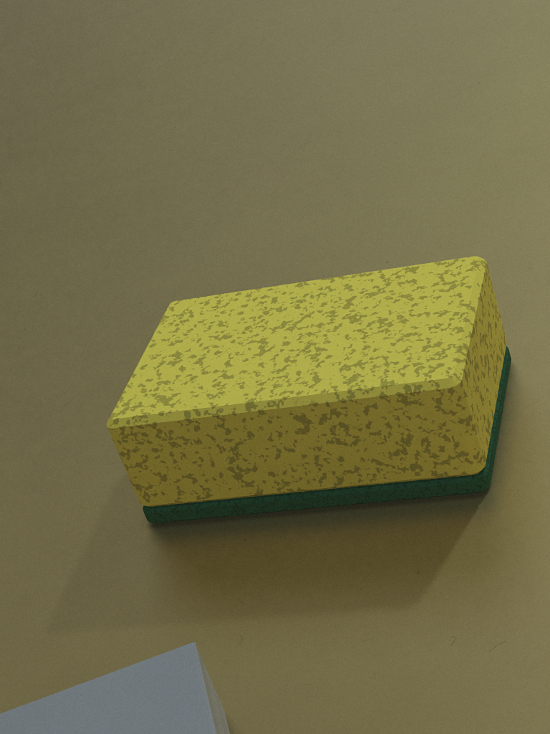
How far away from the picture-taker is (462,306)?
0.450 meters

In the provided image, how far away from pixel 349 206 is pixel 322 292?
5.99 inches

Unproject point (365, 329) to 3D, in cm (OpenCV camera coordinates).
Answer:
(2.8, -1.2, 45.5)

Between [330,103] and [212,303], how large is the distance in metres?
0.263

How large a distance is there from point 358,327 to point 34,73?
0.527 metres

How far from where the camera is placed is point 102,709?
366 mm

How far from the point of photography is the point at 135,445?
1.497 ft

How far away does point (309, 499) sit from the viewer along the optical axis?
0.453 m

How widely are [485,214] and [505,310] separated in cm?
7.7

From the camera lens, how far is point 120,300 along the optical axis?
0.618 m

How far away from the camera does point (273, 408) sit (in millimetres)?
436

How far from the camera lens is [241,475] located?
0.454 meters

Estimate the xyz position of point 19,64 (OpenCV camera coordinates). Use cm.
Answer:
(-16.3, -19.3, 95.0)

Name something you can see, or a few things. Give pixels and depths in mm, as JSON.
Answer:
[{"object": "sponge", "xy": [318, 395], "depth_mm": 432}]

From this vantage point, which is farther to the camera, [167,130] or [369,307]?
[167,130]

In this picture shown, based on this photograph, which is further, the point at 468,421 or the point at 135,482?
the point at 135,482

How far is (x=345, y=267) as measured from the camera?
1.915ft
